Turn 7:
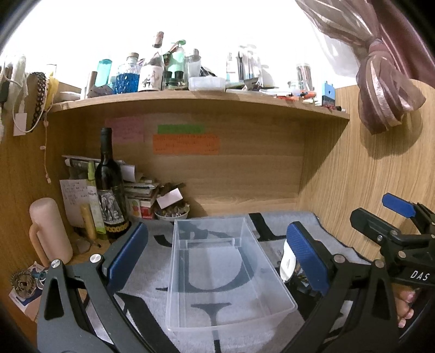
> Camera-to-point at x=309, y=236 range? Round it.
9 cm.
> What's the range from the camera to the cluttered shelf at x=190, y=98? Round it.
27 cm.
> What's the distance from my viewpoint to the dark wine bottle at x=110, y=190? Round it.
31 cm.
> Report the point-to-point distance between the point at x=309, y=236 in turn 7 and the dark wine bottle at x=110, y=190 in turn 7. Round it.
36 cm.
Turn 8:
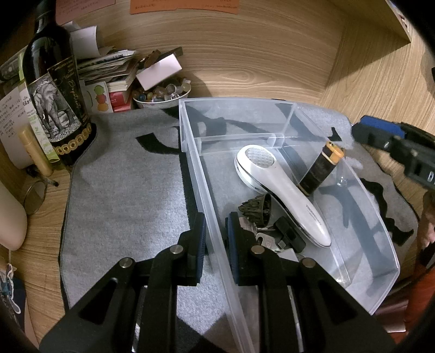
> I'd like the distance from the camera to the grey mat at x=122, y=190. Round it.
17 cm.
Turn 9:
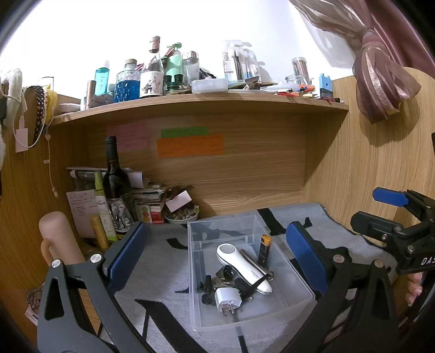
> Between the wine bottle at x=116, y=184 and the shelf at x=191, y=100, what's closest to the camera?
The shelf.
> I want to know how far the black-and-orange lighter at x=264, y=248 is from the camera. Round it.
29 cm.
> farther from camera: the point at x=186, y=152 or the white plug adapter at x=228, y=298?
The point at x=186, y=152.
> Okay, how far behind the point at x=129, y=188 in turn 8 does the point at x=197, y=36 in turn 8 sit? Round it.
6 cm.
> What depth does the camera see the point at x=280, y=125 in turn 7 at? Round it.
52 cm.
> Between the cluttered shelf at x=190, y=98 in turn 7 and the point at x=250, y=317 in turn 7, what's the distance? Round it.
38 cm.
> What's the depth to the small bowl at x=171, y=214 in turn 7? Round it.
44 cm.
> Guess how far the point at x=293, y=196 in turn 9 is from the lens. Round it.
60 cm.
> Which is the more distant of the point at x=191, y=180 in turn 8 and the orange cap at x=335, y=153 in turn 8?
The point at x=191, y=180 in turn 8.
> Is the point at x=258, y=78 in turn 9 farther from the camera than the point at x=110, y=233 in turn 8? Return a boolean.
True
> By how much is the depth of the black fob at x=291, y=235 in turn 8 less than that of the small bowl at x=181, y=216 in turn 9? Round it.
30 cm.
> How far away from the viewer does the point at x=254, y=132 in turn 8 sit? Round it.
23 cm.
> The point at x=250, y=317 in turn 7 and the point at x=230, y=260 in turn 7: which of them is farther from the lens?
The point at x=230, y=260 in turn 7.
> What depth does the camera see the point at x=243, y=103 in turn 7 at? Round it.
31 cm.
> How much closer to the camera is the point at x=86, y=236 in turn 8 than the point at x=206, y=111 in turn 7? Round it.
31 cm.
